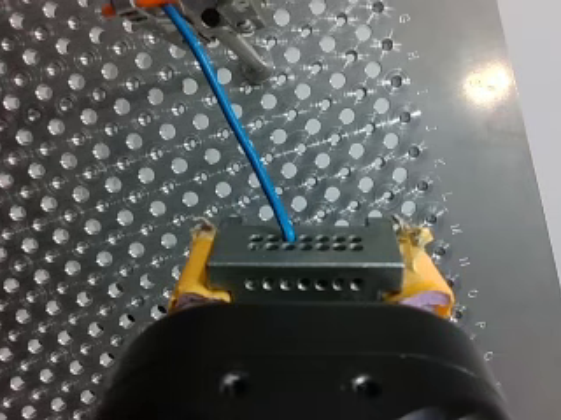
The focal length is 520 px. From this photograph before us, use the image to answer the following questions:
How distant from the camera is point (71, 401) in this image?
33.5cm

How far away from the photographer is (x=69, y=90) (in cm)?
30.4

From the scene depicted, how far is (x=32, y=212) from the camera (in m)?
0.317

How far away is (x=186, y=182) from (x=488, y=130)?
174 millimetres

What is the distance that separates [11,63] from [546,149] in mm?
306

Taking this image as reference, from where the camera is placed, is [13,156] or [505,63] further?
[13,156]

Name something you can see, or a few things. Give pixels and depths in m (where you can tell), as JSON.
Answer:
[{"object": "dark connector", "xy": [302, 263], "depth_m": 0.117}, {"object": "blue cable", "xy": [235, 123]}]

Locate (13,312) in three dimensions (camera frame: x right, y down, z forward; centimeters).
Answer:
(-16.3, 6.3, 32.8)

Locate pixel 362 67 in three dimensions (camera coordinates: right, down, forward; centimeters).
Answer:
(4.5, -7.9, 29.0)

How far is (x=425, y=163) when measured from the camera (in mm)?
296

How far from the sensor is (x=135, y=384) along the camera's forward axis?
74 millimetres

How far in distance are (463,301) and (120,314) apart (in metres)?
0.207

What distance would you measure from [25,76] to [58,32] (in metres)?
0.031

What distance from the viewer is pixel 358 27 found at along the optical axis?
28.7 cm

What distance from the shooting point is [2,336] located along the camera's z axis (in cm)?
33.1

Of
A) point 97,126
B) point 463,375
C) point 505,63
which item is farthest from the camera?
point 97,126

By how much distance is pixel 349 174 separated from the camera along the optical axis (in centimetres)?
30.0

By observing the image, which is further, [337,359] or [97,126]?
[97,126]
